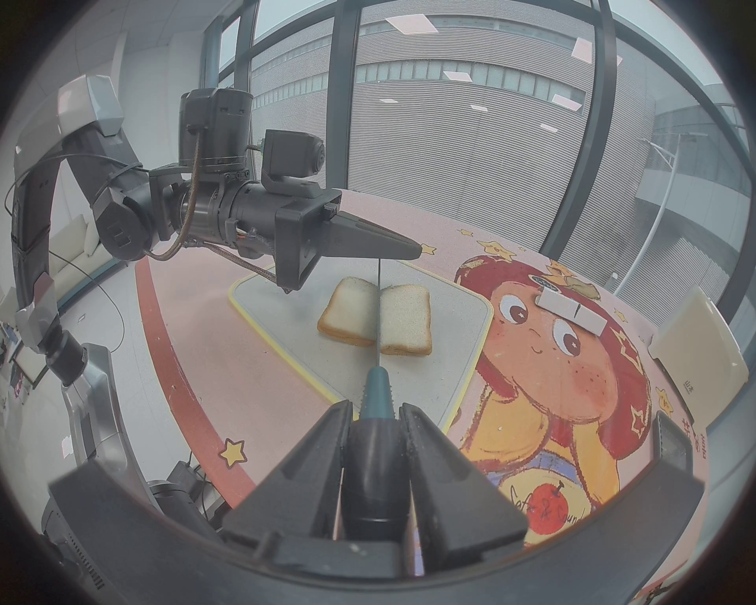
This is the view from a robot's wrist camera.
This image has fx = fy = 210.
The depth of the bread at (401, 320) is 180 mm.
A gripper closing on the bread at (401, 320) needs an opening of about 46 mm.
